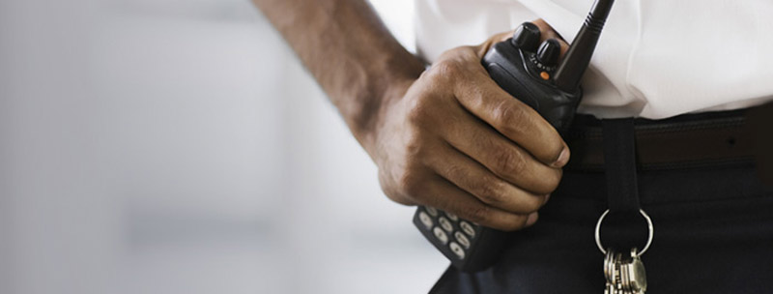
**Question:** What distance is there between the belt loop seen at column 620, row 165 and the key ring seen at column 647, row 224?
A: 0.021 m B: 0.041 m
**Answer:** B

**Question:** How wide must the gripper open to fit around the belt loop seen at column 620, row 165?
A: 0.039 m B: 0.019 m C: 0.009 m
**Answer:** B

**Question:** I need the width of the key ring seen at column 647, row 224.
A: 0.035 m B: 0.021 m
**Answer:** A

